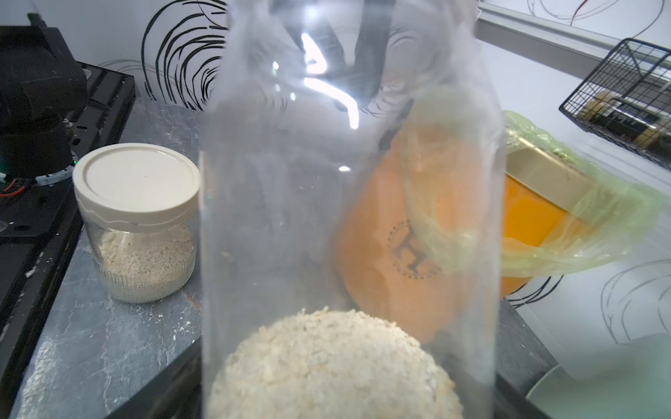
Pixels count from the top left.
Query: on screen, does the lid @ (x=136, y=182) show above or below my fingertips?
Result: above
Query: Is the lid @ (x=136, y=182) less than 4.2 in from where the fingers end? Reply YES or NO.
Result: NO
